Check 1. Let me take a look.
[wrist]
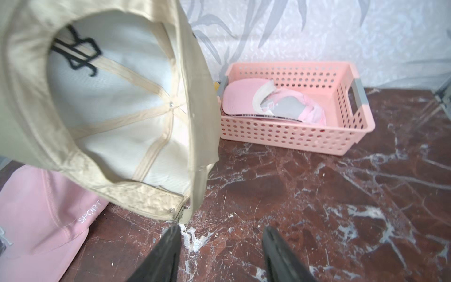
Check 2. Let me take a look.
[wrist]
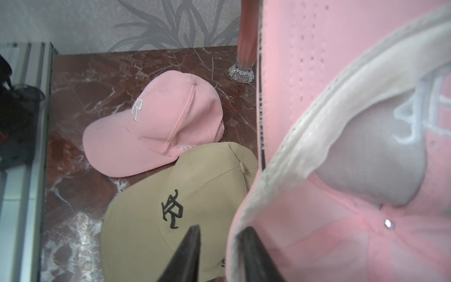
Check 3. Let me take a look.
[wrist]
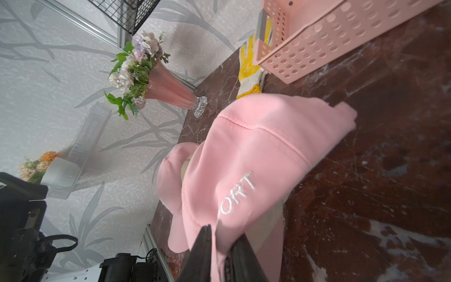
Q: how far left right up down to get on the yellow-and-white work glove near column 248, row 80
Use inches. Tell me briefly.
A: Translate 2.7 inches right and 1.5 inches up.
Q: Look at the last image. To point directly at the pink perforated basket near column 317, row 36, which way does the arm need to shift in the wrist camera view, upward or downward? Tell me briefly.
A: I'd say up.
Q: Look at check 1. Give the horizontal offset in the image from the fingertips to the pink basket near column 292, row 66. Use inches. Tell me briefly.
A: It's 7.3 inches right.
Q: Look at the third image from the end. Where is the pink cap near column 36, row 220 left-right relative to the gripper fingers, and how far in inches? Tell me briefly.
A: Just about 11.9 inches left.
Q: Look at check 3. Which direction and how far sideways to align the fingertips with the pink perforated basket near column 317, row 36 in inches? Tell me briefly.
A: 5.2 inches right, more or less.
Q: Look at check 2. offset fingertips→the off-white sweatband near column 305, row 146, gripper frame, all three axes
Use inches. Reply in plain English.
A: To get to the off-white sweatband near column 305, row 146: 1.6 inches right, 2.1 inches up and 0.1 inches forward.
